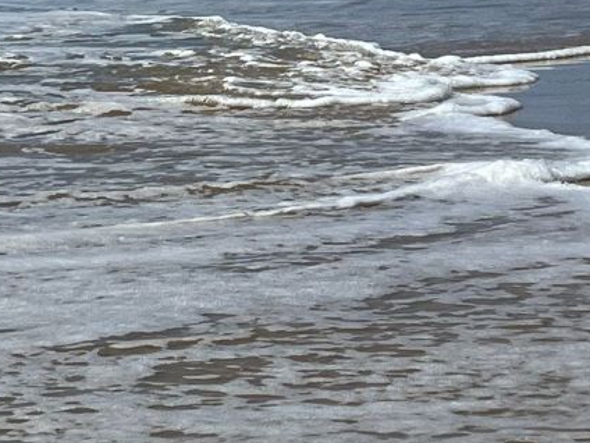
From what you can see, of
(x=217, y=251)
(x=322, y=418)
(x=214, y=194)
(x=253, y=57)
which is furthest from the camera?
(x=253, y=57)

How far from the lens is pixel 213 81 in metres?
7.29

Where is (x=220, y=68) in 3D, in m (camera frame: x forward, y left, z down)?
(7.75, 0.36, -0.73)

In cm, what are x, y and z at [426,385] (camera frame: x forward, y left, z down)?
(263, -21, 27)

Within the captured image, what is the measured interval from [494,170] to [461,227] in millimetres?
801

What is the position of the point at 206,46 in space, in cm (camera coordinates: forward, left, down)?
(884, 49, -96)

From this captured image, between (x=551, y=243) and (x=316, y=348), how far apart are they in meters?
1.07

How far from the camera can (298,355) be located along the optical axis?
9.23ft

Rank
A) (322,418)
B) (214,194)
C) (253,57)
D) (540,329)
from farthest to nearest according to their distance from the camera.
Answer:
(253,57) → (214,194) → (540,329) → (322,418)

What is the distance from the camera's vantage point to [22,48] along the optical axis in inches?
354

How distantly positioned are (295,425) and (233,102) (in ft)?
14.0

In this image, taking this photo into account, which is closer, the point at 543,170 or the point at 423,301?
the point at 423,301

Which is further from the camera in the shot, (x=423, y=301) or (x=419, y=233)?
(x=419, y=233)

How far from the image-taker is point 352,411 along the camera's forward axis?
2495 millimetres

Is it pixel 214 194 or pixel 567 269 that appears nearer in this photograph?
pixel 567 269

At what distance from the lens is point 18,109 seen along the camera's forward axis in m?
6.45

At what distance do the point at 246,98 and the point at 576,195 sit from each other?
259 centimetres

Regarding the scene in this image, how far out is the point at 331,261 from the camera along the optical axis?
3.58 m

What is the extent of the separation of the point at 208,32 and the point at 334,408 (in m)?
7.37

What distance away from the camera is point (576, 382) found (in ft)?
8.65

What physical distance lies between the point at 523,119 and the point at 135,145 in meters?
1.55

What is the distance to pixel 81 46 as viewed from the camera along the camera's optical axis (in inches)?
355

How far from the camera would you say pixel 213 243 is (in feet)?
12.5
